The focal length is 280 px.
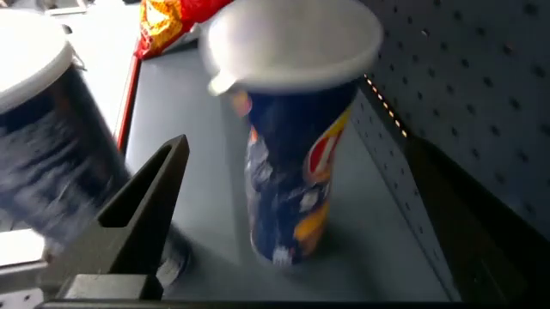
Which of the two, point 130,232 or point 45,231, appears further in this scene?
point 45,231

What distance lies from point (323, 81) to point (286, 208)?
0.287ft

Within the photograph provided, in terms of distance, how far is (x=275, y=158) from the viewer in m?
0.13

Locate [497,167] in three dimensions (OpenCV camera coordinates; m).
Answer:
(0.148, 0.007, 0.186)

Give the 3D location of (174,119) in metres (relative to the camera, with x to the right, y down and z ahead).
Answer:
(-0.130, -0.048, 0.359)

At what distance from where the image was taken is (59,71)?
0.10 m

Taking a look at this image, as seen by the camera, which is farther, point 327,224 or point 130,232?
point 327,224

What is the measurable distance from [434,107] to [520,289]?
7.95 inches

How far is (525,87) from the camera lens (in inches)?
6.27

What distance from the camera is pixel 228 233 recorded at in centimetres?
26.1

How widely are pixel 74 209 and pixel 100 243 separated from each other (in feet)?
0.24

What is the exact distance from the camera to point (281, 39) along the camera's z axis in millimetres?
101

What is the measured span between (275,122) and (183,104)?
11.86 inches

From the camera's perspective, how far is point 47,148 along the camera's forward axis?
0.347 feet

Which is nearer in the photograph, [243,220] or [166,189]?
[166,189]

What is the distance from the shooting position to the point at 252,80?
9.4 cm

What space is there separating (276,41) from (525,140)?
0.536ft

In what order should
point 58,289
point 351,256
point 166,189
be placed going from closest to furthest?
1. point 58,289
2. point 166,189
3. point 351,256

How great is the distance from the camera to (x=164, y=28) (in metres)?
0.44

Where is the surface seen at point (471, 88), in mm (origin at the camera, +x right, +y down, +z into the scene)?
(137, -48, 196)

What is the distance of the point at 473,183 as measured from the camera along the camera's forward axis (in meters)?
0.09

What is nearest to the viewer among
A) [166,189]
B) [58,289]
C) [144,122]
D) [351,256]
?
[58,289]

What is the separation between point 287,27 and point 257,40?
13 millimetres
